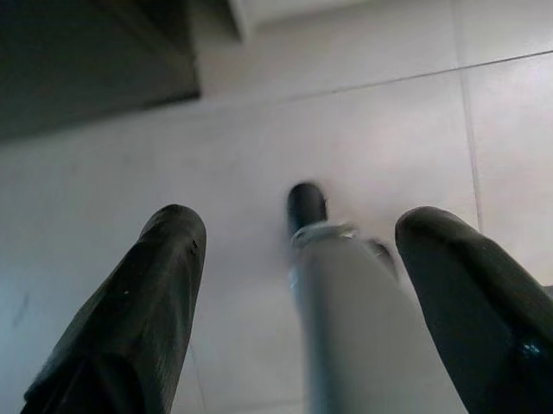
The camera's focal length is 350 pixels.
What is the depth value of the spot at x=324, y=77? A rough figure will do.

0.60 meters.

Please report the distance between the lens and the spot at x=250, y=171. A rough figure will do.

0.62 meters.

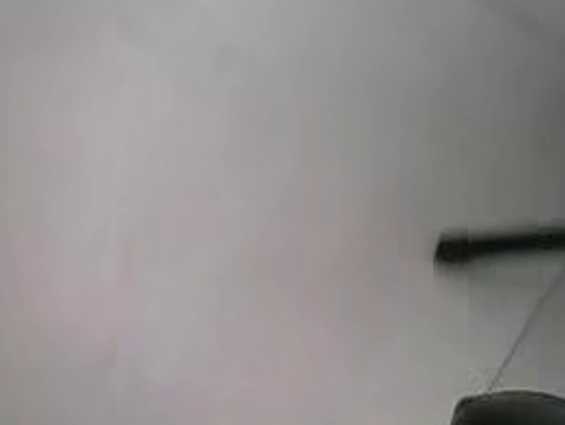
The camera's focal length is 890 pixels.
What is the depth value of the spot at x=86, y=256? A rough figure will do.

0.61 meters.

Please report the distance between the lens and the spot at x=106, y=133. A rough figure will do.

0.64 meters.

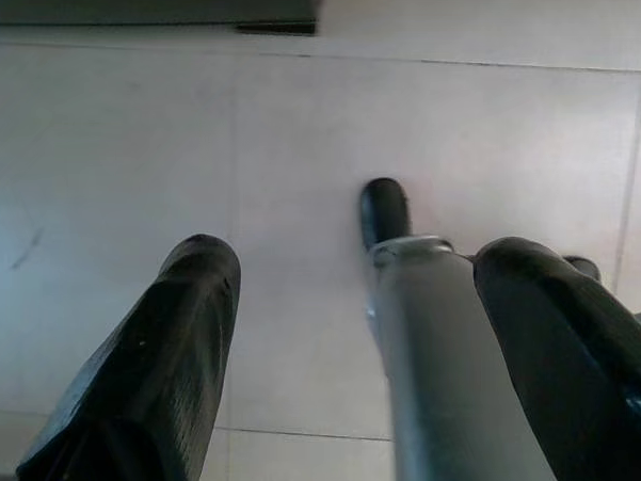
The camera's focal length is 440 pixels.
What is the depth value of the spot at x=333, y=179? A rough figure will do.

0.60 meters.

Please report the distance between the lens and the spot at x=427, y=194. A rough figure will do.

0.60 meters.

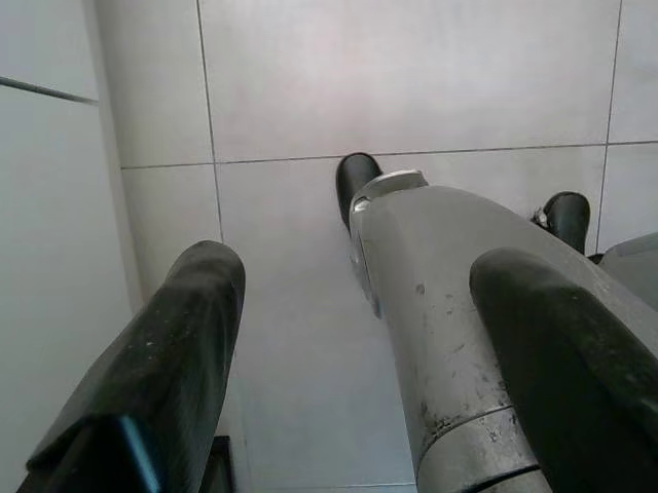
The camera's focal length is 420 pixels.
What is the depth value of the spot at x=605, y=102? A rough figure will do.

0.59 meters.

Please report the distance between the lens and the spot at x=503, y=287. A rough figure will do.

0.09 meters.

